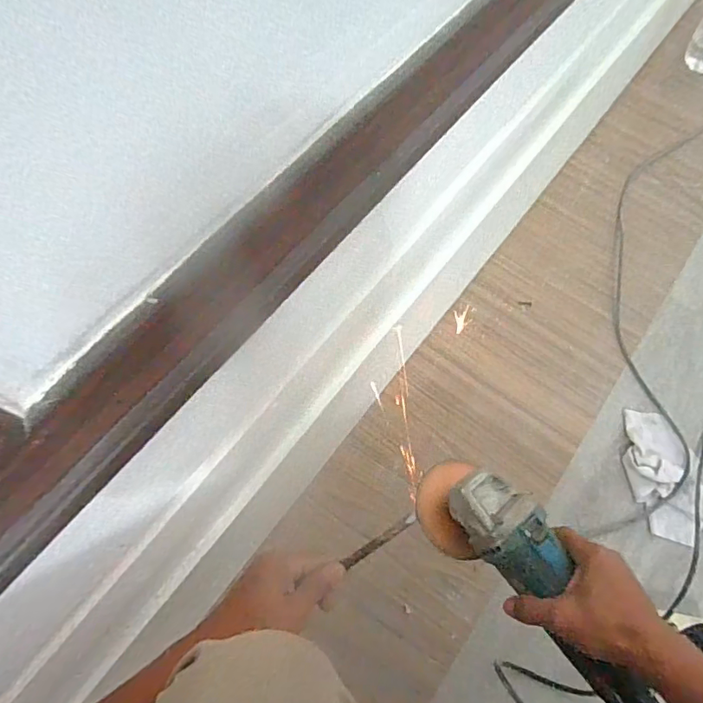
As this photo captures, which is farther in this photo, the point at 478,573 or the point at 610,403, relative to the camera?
the point at 610,403

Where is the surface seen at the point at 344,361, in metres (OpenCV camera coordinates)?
(-0.005, 0.013, 0.573)

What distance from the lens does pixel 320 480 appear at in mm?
710

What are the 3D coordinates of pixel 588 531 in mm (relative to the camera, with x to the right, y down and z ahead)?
(338, 257, 651)

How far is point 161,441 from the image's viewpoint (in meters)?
0.363

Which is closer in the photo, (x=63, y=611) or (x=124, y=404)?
(x=124, y=404)

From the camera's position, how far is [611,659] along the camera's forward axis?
36.4 centimetres

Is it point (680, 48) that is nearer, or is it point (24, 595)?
point (24, 595)

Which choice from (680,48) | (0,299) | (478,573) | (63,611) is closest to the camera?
(0,299)

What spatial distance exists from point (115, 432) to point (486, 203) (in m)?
0.558

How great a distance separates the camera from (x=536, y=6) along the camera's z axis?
18.53 inches

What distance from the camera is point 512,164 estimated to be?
69.4 centimetres

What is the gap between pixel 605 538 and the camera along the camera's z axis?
648 mm

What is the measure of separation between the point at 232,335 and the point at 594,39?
0.702m

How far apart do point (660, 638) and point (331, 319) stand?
0.392 metres

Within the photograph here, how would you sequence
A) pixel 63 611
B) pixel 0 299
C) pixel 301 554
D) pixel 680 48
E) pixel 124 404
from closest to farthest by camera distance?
pixel 0 299, pixel 124 404, pixel 63 611, pixel 301 554, pixel 680 48

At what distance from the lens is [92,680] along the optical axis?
478 millimetres

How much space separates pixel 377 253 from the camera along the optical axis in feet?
1.648

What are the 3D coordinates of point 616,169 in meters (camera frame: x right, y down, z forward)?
(0.527, -0.359, 0.932)

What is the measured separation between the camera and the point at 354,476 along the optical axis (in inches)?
28.33

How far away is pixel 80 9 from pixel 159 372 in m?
0.191

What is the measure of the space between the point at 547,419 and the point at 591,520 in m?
0.159

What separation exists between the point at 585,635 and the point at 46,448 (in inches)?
16.33
